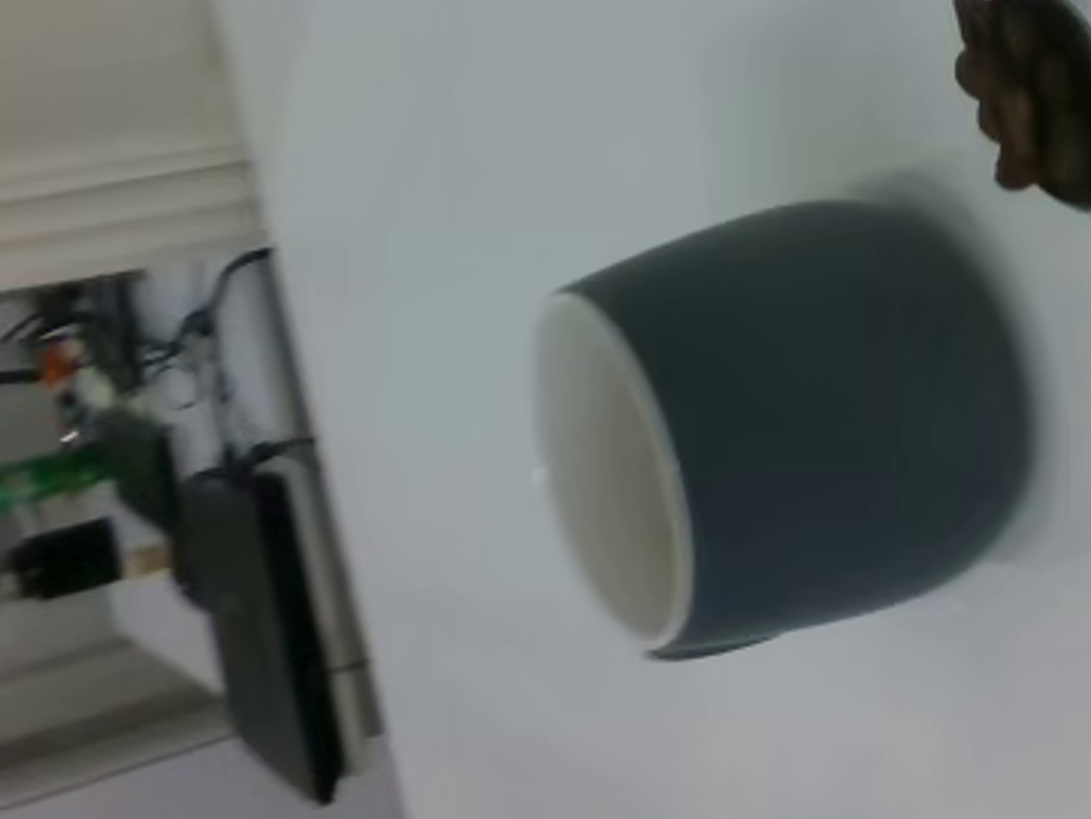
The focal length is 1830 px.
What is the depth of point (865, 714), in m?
0.49
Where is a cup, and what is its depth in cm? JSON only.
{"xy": [787, 415], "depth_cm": 36.3}
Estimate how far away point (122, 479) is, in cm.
204.8
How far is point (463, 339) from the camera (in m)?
0.71
